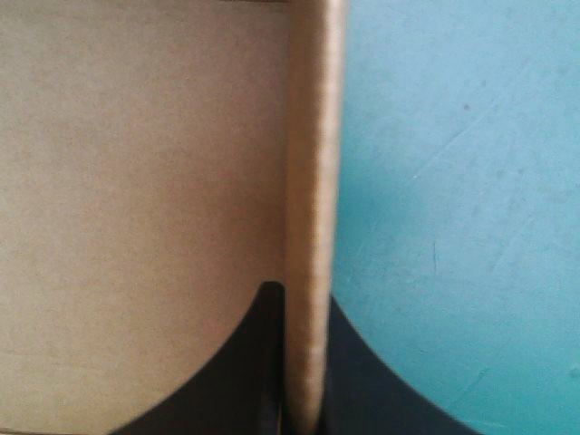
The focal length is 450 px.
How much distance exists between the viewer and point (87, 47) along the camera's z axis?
0.146 meters

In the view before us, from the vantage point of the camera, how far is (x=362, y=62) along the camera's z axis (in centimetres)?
15.4

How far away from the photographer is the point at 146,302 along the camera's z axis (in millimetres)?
165

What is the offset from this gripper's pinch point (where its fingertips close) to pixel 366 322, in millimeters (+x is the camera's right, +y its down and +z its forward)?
(29, 17, 53)

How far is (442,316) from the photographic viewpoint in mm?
174

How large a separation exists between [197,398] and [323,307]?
41 millimetres

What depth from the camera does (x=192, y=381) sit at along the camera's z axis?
0.242ft

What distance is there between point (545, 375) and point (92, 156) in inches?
7.49

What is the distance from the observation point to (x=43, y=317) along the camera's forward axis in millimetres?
169

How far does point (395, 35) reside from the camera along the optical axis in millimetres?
152

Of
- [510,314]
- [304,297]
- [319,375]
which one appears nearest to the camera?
[319,375]

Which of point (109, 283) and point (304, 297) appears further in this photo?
point (109, 283)

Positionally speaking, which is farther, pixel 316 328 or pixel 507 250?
pixel 507 250

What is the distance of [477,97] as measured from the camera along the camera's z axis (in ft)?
0.510

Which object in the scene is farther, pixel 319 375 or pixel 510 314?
pixel 510 314

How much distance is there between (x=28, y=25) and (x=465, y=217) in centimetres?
16.3

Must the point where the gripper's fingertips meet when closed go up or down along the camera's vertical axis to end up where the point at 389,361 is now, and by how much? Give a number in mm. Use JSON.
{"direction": "down", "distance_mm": 33}

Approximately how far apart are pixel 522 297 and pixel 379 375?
12.0cm

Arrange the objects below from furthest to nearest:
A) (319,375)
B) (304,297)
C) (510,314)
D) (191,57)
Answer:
1. (510,314)
2. (191,57)
3. (304,297)
4. (319,375)

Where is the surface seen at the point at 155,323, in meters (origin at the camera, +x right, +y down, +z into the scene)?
(-0.050, 0.047, 0.167)

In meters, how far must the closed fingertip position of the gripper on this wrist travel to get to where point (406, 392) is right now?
0.054

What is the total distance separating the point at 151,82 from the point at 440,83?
97 millimetres

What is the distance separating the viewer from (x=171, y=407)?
6.5 centimetres

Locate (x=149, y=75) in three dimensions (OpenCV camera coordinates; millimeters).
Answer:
(-45, -39, 147)

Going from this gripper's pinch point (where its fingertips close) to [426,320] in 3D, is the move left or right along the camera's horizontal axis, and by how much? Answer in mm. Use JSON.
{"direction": "right", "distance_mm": 52}

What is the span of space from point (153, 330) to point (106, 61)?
0.097 meters

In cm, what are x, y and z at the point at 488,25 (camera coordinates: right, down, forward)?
(6.6, -5.7, 15.0)
